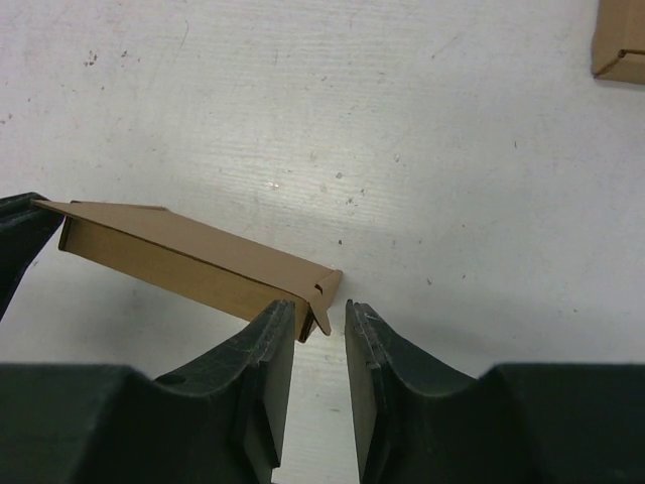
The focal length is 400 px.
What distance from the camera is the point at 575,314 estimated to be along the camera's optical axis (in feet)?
0.774

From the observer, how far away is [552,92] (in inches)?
9.44

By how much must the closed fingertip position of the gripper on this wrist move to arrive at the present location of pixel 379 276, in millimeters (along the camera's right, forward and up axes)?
(40, 103, -4)

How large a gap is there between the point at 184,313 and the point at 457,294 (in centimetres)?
17.9

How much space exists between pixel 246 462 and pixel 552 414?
0.050 meters

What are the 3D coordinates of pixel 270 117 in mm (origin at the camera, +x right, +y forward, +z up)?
(-33, 263, 82)

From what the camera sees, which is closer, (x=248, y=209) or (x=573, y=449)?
(x=573, y=449)

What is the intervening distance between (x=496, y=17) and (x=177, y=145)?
222 mm

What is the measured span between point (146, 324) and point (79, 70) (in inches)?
7.42

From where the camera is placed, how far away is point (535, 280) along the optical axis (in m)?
0.239

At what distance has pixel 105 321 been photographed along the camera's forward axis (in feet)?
0.908

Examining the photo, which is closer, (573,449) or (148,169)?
(573,449)

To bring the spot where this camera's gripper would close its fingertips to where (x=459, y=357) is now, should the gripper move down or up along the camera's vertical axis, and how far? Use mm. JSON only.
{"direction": "down", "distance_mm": 54}

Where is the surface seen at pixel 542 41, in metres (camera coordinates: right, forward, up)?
(0.137, 0.241, 0.122)

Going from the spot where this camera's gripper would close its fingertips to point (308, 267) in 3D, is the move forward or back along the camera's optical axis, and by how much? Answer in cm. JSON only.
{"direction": "forward", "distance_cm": 8.5}

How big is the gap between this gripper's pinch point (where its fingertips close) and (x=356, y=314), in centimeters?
3.4

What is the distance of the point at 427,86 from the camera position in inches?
9.83

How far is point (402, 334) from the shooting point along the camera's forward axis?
0.249 meters

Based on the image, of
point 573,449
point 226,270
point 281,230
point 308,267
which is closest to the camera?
point 573,449

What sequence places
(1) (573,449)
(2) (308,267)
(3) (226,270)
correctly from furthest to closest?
(2) (308,267) → (3) (226,270) → (1) (573,449)

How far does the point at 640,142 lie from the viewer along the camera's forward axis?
0.233 meters

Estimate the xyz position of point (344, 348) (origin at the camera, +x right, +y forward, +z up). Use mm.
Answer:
(15, 254, -69)

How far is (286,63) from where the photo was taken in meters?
0.262

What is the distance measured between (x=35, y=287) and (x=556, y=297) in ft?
1.155

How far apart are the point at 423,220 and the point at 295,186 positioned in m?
0.085

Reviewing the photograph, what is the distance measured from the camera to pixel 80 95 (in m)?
0.282

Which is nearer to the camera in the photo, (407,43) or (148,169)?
(407,43)
